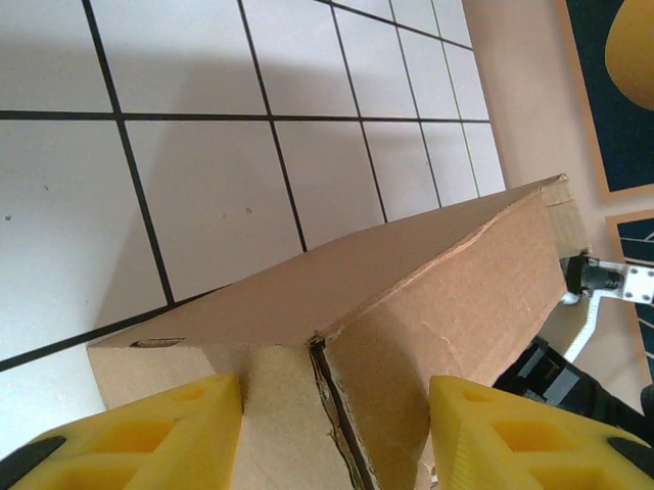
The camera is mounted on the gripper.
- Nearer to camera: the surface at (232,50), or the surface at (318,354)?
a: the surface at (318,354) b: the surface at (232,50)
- a
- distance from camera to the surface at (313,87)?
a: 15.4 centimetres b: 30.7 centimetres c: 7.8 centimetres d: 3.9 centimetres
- b
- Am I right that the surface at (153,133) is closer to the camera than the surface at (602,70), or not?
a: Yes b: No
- a
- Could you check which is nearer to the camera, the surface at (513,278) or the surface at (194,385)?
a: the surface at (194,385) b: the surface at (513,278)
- a
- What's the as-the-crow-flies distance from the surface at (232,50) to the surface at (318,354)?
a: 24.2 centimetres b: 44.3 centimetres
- a
